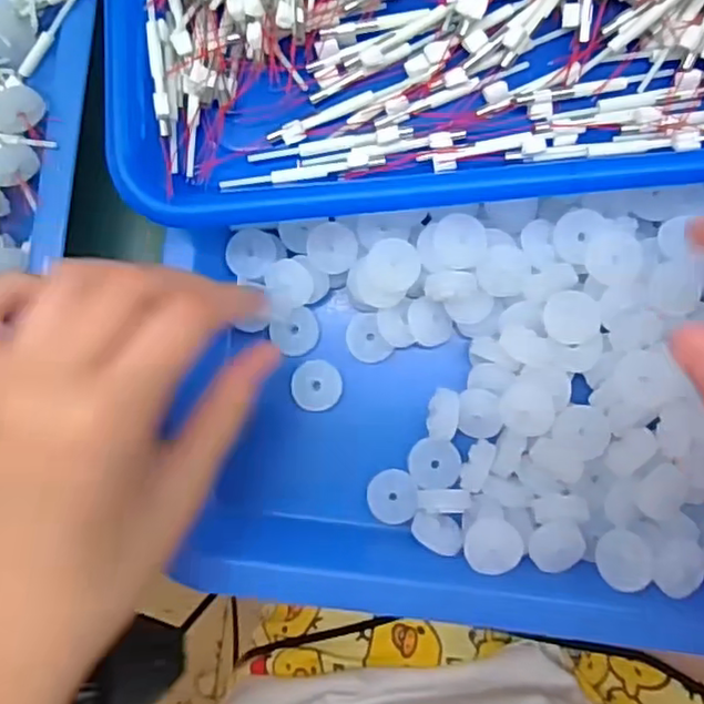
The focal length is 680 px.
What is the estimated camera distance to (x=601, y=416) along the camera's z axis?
0.265 m

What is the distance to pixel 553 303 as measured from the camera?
10.27 inches

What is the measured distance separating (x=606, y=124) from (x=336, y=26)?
0.111 meters

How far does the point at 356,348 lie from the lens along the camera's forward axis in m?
0.291

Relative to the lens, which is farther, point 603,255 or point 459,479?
point 459,479

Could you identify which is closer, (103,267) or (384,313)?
(103,267)

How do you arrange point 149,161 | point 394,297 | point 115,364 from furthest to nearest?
point 394,297 > point 149,161 > point 115,364

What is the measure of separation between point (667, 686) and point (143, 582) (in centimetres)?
35.0

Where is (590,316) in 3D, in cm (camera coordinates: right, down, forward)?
(9.2, -1.5, 26.2)

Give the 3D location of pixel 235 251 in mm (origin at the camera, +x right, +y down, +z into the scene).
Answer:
(-49, -44, 287)

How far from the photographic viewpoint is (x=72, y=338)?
0.209 metres

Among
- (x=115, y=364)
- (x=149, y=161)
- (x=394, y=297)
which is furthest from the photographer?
(x=394, y=297)

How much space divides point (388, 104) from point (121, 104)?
10.0 centimetres

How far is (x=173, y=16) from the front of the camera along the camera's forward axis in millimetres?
252

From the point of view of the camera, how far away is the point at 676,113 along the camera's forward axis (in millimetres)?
244

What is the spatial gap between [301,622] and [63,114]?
1.167 ft

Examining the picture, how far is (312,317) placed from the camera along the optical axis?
0.955 ft

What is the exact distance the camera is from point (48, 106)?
27.9 cm

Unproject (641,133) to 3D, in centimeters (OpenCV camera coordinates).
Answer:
(11.0, -8.4, 24.7)

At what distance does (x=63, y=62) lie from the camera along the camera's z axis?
0.917ft

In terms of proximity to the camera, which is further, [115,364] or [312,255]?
[312,255]

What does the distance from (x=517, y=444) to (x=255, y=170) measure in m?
0.149

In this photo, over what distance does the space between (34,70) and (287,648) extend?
37.3cm
